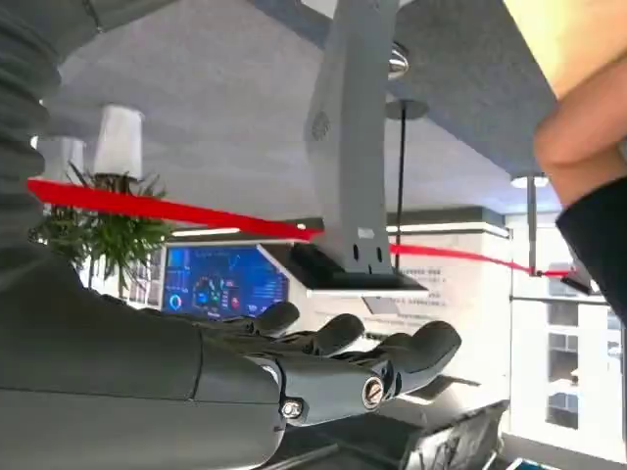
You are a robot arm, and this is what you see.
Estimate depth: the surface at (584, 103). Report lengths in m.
0.50 metres

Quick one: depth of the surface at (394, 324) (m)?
5.44 metres

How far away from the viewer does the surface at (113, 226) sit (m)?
2.54 metres

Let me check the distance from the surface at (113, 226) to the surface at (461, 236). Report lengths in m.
3.91 metres

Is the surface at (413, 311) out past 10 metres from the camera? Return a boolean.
false

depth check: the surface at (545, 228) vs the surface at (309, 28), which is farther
the surface at (545, 228)

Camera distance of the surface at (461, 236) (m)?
5.07 metres

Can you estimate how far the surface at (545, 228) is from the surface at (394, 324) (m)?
2.20 metres

